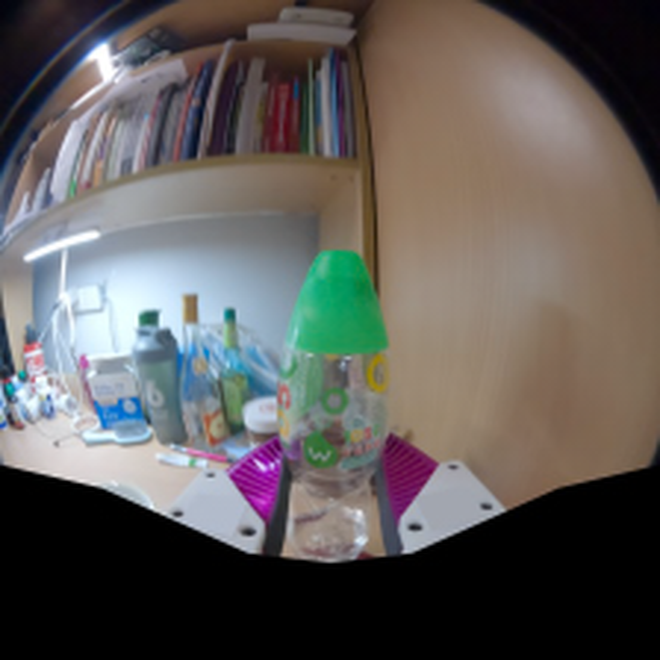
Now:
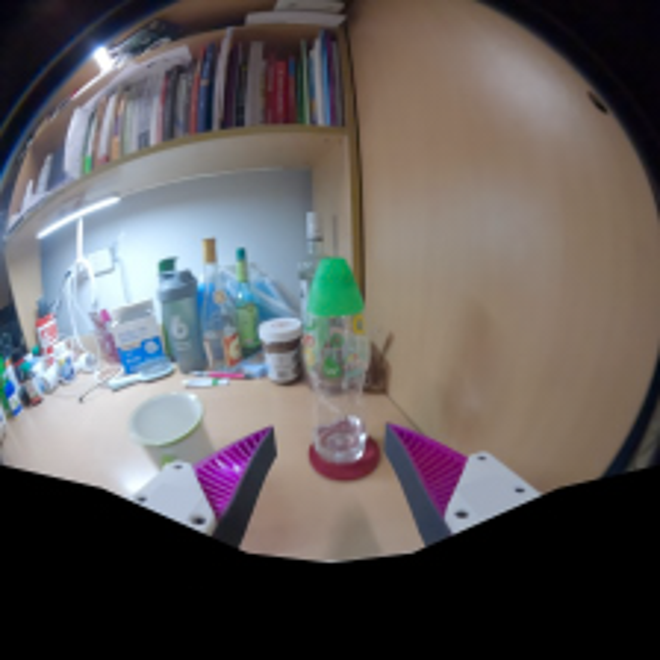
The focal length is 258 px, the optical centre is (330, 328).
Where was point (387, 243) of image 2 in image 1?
[411, 311]
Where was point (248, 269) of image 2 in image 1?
[238, 333]
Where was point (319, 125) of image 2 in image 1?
[326, 156]
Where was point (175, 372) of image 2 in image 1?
[152, 440]
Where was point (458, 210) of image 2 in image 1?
[524, 267]
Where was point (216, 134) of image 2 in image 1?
[203, 162]
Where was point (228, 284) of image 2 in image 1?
[215, 347]
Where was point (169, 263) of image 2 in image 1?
[151, 316]
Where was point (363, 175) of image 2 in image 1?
[379, 220]
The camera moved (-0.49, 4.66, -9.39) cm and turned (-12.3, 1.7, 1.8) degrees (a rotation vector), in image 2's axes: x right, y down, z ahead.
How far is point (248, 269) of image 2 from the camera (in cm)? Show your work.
Same point in image 1: (238, 333)
Lens distortion: small
With the camera's turn undone = (238, 333) rotated by (12.3, -1.7, -1.8) degrees = (227, 280)
Shift in x = 227 - 248 = -21 px
Pixels from centre = 227 - 330 = -103 px
Depth = (focal length * move right - pixels from centre * move ahead) / shift = (258 * (-0.49) - (-103) * (-9.39)) / (-21) = (-126.42 - 967.17) / (-21) = -1093.59 / (-21) = 52.1 cm
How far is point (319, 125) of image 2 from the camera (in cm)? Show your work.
Same point in image 1: (326, 156)
Lens distortion: too large to triangulate
Estimated depth ~ 34.2 cm
